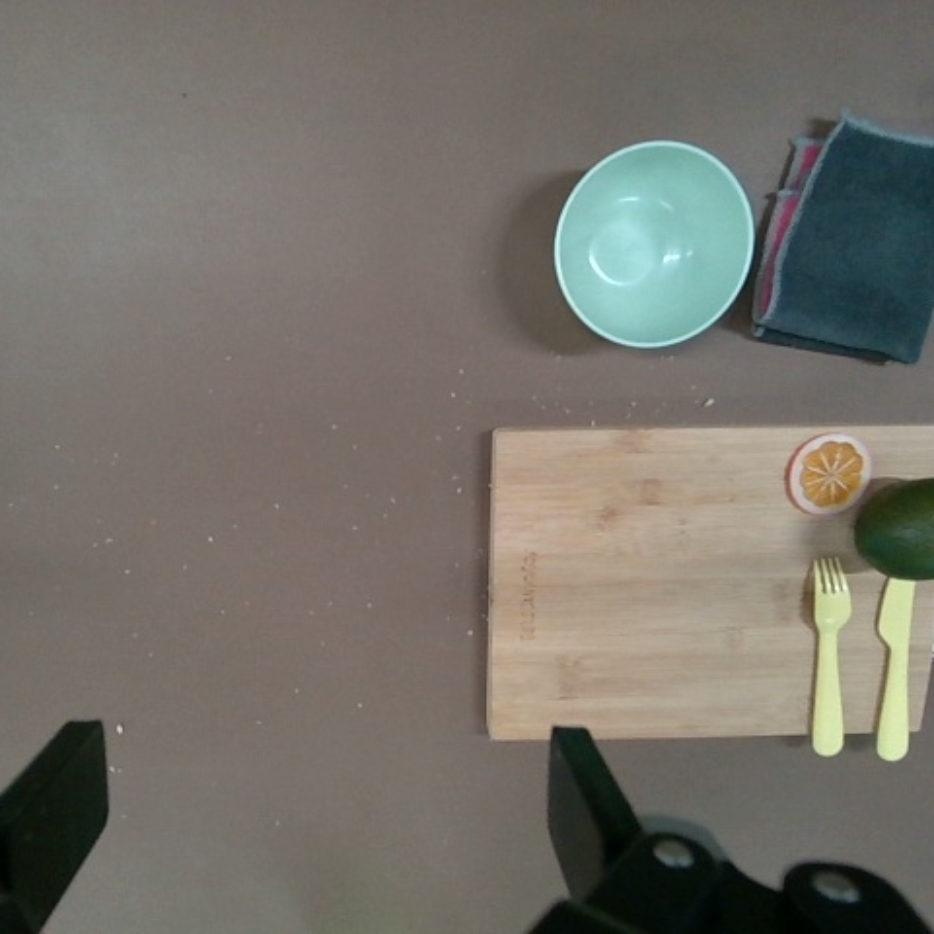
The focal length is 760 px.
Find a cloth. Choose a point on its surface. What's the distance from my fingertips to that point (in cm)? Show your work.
Where the fingertips would meet: pixel (334, 744), depth ≈ 16.4 cm
Cloth: pixel (857, 242), depth ≈ 48.4 cm
Ahead = object depth - fingertip depth = 48.4 - 16.4 = 32.0 cm
Right of the fingertips ≈ 31.7 cm
Down from the fingertips ≈ -20.8 cm
Distance = √(ahead² + right² + down²) = √(32.0² + 31.7² + (-20.8)²) = 49.6 cm
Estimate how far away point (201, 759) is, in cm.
58.8
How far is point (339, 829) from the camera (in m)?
0.601
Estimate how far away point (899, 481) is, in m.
0.518
